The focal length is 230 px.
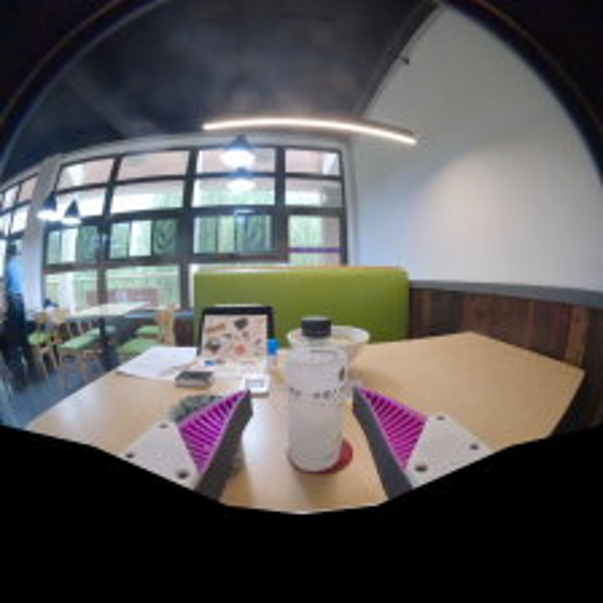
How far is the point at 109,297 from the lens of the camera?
2733mm

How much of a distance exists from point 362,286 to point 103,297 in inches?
147.06

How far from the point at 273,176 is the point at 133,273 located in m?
2.62

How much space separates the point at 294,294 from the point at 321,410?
1.20 metres

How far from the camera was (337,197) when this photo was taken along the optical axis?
3527mm

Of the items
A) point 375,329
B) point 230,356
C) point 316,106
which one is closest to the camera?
point 230,356

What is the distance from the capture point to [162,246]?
9.691 feet

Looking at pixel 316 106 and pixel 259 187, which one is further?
pixel 259 187

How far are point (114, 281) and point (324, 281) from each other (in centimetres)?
333.2

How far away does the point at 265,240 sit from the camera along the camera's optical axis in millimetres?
3373

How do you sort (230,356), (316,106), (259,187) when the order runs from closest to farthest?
1. (230,356)
2. (316,106)
3. (259,187)

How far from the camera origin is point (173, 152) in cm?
274.9

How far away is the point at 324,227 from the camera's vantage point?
138.50 inches

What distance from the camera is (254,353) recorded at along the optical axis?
668 millimetres

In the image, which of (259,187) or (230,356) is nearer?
(230,356)

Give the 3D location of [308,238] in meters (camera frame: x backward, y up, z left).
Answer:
(-3.472, 0.935, -0.079)

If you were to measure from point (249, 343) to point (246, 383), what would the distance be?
0.21 meters

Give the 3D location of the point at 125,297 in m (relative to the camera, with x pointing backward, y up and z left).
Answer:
(-2.841, 0.041, 2.731)

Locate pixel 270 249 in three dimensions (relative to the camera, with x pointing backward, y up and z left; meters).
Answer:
(-3.402, 0.756, 0.479)

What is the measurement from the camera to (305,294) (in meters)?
1.41

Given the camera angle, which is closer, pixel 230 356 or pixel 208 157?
pixel 230 356

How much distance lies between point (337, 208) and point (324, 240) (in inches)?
23.44

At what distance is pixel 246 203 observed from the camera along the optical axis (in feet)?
10.58
